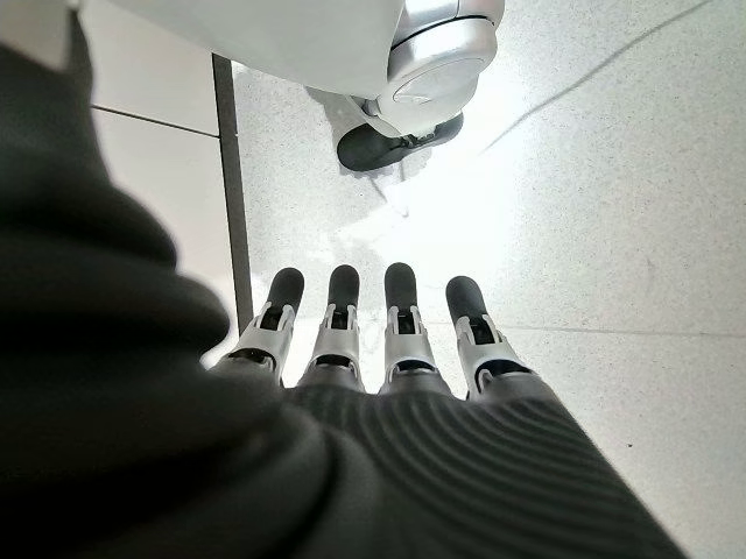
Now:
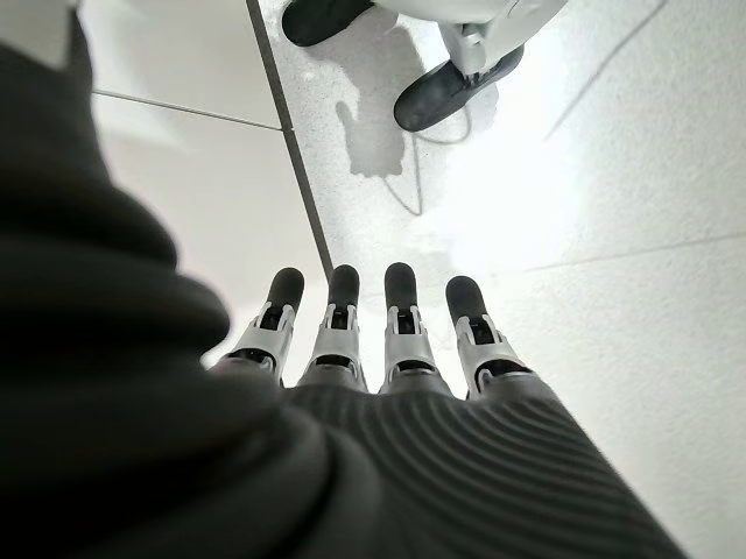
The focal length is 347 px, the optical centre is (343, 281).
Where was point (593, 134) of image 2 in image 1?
[504, 215]
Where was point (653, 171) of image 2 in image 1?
[546, 260]
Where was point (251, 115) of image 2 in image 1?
[183, 120]
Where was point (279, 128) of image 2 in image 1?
[215, 135]
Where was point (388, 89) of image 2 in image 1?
[337, 124]
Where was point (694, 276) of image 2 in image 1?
[562, 356]
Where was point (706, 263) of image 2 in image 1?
[575, 347]
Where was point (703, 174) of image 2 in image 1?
[586, 271]
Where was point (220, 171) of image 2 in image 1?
[128, 174]
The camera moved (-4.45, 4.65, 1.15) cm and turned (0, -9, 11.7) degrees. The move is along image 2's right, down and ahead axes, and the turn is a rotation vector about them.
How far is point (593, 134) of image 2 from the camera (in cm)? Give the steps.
Same point in image 1: (504, 215)
Lens distortion: small
Without the rotation = (504, 215) rotated by (0, 9, -11.7) degrees = (557, 169)
Disparity in x = 557 - 593 = -36 px
Pixels from centre = 557 - 343 = 214 px
Depth = (focal length * move right - pixels from centre * move ahead) / disparity = (347 * (-4.45) - 214 * 1.15) / (-36) = (-1544.15 - 246.1) / (-36) = -1790.25 / (-36) = 49.7 cm
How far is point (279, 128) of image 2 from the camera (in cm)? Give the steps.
Same point in image 1: (215, 135)
Lens distortion: small
Without the rotation = (215, 135) rotated by (0, 9, -11.7) degrees = (249, 164)
Disparity in y = 164 - 128 = 36 px
Pixels from centre = 164 - 281 = -117 px
Depth = (focal length * move down - pixels from centre * move ahead) / disparity = (347 * 4.65 - (-117) * 1.15) / 36 = (1613.55 - (-134.55)) / 36 = 1748.1 / 36 = 48.6 cm
